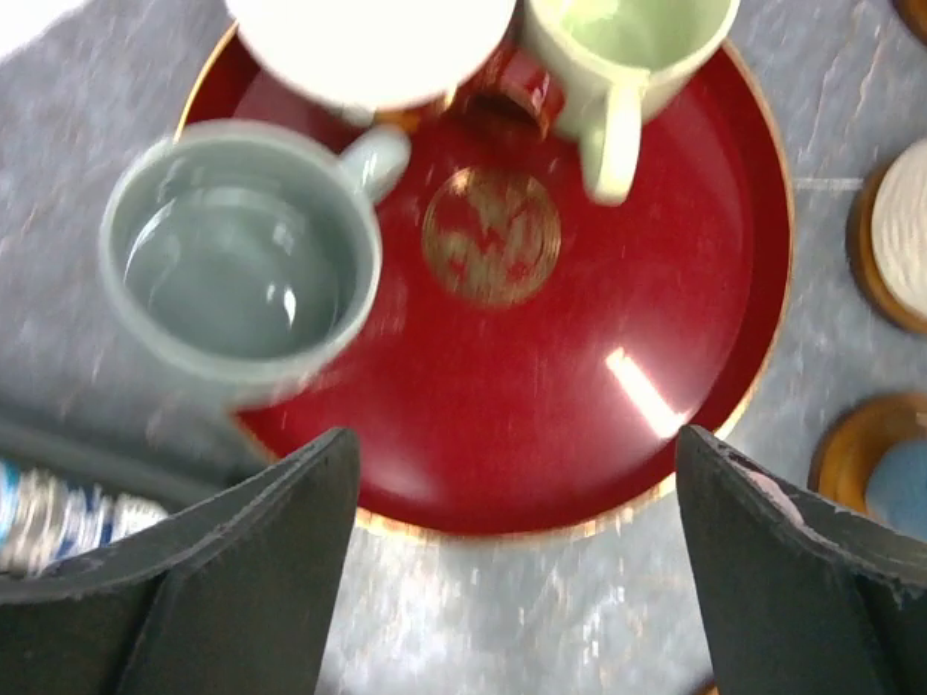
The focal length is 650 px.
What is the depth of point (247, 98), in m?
0.313
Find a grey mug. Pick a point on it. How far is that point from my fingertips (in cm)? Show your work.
Where the fingertips would meet: at (513, 439), depth ≈ 14.9 cm
Grey mug: at (238, 253), depth ≈ 27.7 cm
Forward = object depth - fingertip depth = 27.7 - 14.9 = 12.8 cm
Right of the fingertips ≈ -12.1 cm
Down from the fingertips ≈ -6.4 cm
Total distance = √(forward² + right² + down²) = √(12.8² + (-12.1)² + (-6.4)²) = 18.7 cm
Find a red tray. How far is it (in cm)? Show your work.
Location: (536, 387)
Opposite edges: (415, 533), (711, 60)
Apparent size = √((711 - 415)² + (533 - 60)²) = 558 px
True size ≈ 28.2 cm
Distance = focal length × true size / apparent size = 650 × 28.2 / 558 = 32.8 cm
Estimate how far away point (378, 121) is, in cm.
26.6
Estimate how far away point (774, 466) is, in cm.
35.0
